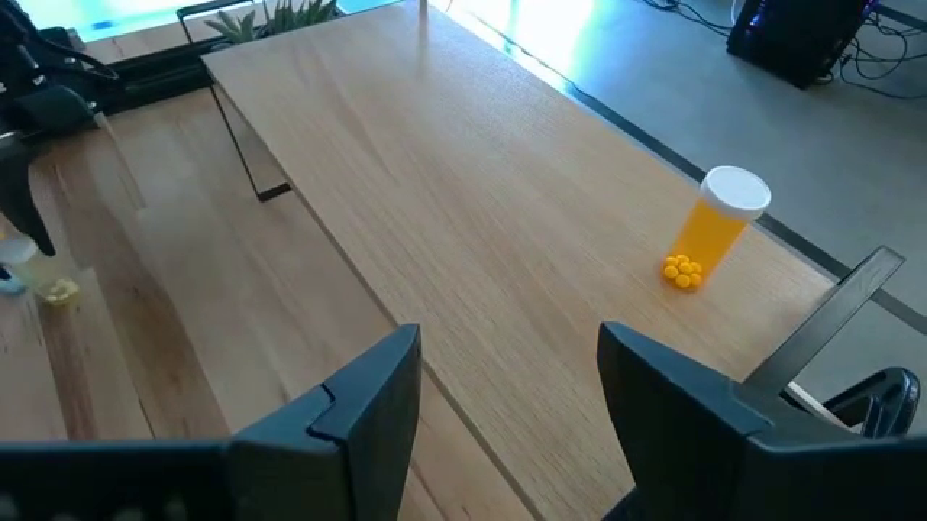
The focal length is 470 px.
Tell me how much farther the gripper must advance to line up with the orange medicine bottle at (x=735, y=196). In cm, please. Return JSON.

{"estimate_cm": 9.2}

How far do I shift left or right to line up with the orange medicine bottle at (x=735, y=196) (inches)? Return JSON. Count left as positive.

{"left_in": -3.8}

